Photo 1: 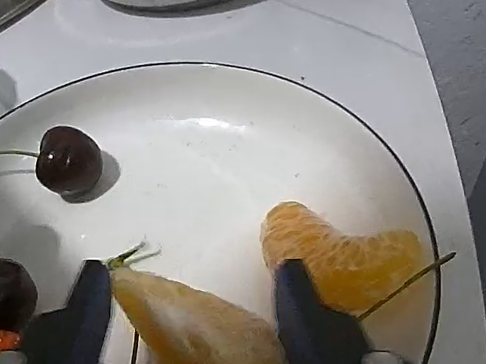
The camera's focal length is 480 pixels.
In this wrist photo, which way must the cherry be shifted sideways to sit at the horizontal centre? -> Right
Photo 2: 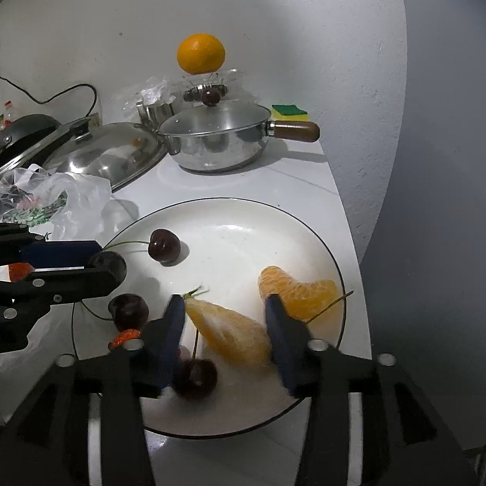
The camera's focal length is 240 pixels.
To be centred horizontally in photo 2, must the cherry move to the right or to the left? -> Right
